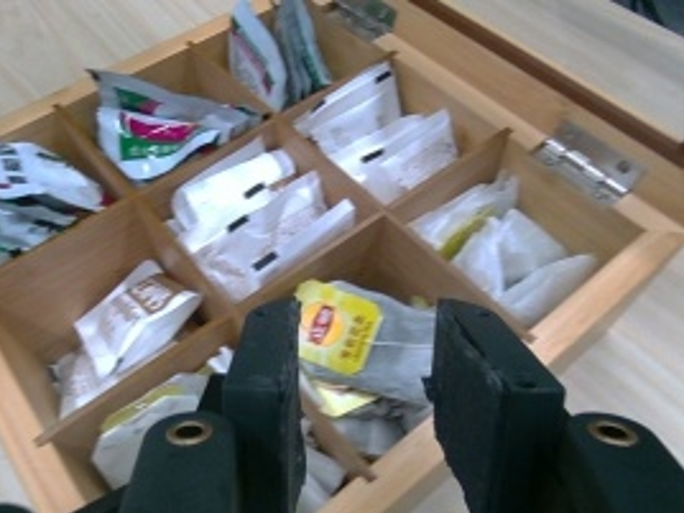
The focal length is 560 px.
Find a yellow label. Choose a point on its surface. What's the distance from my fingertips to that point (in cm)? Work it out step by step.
Where the fingertips would meet: at (361, 338), depth ~ 11.2 cm
Yellow label: at (340, 315), depth ~ 19.9 cm
Ahead = object depth - fingertip depth = 19.9 - 11.2 = 8.7 cm
Right of the fingertips ~ -0.1 cm
Down from the fingertips ~ -0.3 cm
Total distance = sqrt(ahead**2 + right**2 + down**2) = sqrt(8.7**2 + (-0.1)**2 + (-0.3)**2) = 8.7 cm
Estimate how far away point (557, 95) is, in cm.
22.3
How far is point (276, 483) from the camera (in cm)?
7.5
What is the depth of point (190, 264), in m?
0.202
